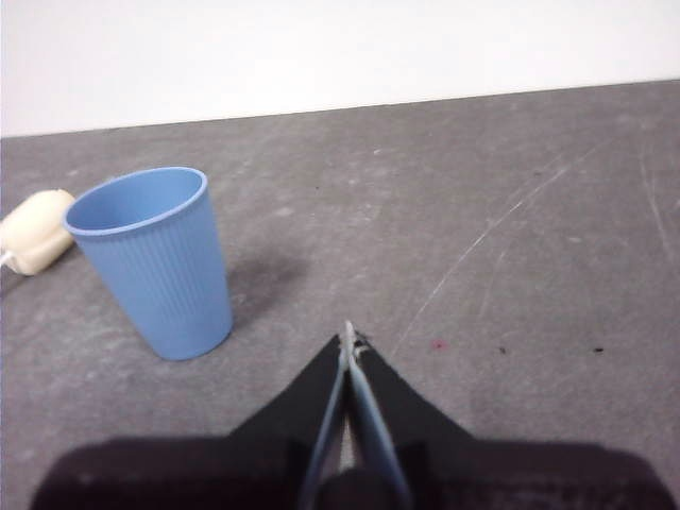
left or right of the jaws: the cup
left
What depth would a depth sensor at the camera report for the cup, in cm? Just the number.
25.0
